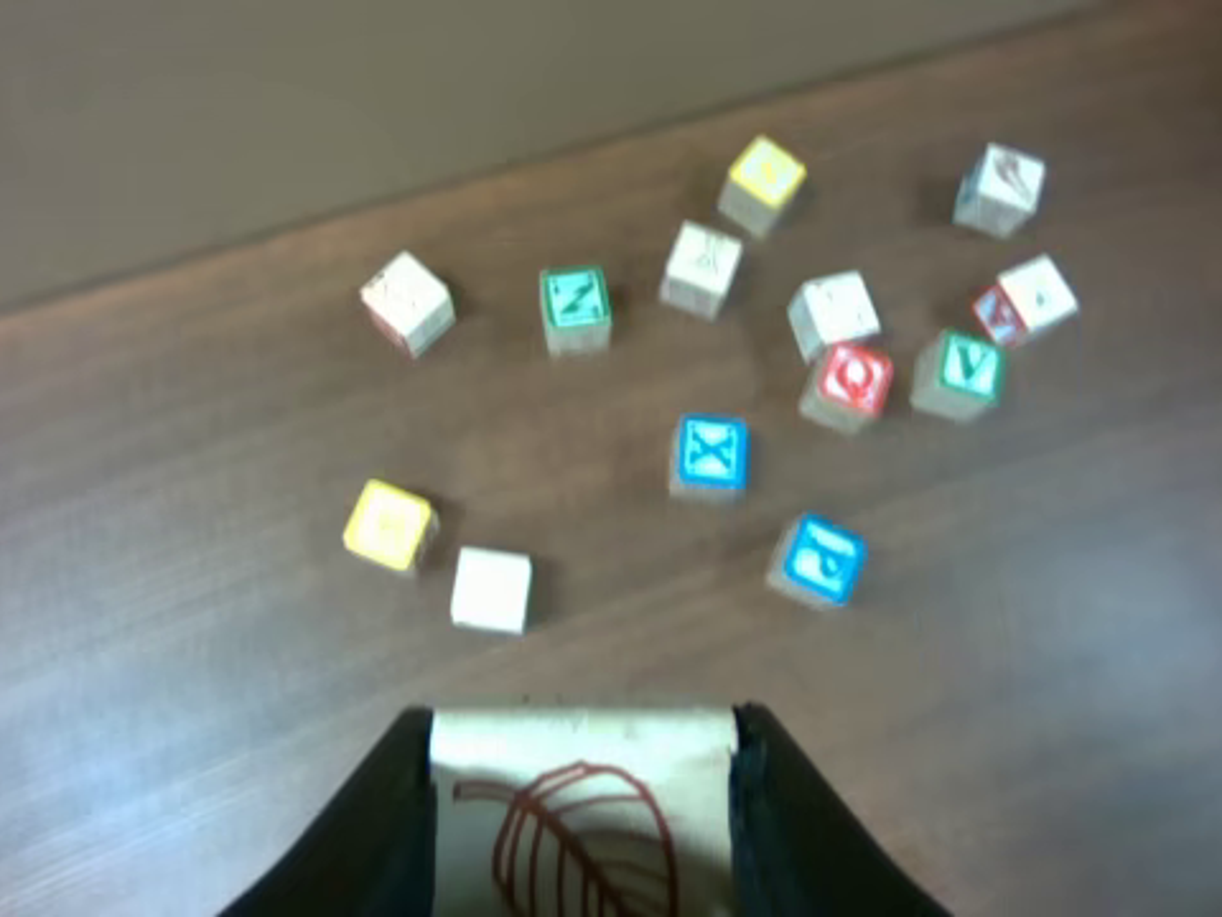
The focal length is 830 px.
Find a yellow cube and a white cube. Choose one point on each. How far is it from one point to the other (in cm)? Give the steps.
Yellow cube: pixel (390, 520), depth ≈ 35.6 cm
White cube: pixel (492, 592), depth ≈ 35.1 cm
Difference in the image plane ≈ 5.4 cm
Depth difference = 35.6 - 35.1 = 0.5 cm
Distance = √(difference in the image plane² + depth difference²) = √(5.4² + 0.5²) = 5.4 cm
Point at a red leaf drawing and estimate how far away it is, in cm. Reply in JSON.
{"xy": [589, 803], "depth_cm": 7.7}
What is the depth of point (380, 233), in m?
0.426
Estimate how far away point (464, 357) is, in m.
0.410
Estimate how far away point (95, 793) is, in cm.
35.1
